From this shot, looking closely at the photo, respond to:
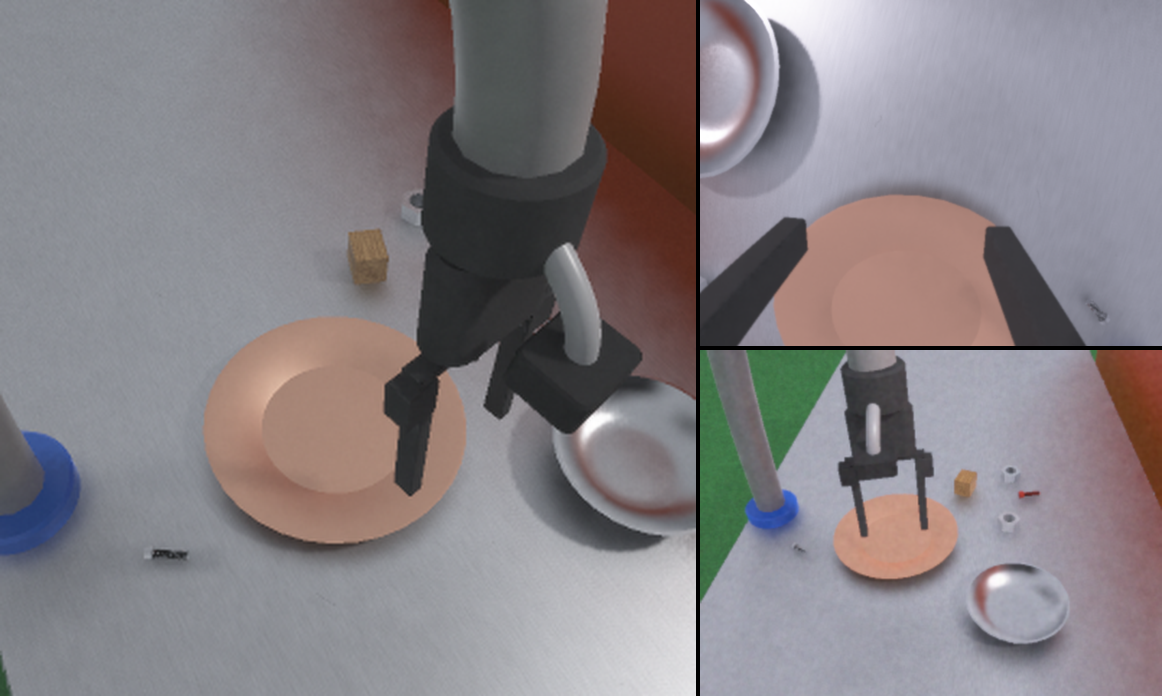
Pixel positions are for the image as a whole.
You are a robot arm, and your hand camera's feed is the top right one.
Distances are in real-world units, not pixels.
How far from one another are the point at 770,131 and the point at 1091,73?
23.8cm

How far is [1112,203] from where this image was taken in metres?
0.251

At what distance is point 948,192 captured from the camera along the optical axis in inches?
9.75

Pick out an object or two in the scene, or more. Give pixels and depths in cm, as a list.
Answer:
- bolt [1097, 312]: 25.8 cm
- bowl [705, 81]: 22.8 cm
- plate [897, 308]: 25.7 cm

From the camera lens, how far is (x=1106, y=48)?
0.233m

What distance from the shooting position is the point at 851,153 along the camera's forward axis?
242 millimetres

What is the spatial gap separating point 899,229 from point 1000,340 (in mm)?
121

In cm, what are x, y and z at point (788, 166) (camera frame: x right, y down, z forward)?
(-10.3, -0.4, 24.3)

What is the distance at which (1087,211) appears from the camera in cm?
25.2

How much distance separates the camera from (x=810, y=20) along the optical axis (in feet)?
0.746

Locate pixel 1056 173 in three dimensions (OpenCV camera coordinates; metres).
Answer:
(0.090, 0.001, 0.247)

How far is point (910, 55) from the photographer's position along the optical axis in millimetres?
233

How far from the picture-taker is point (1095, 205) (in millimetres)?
251
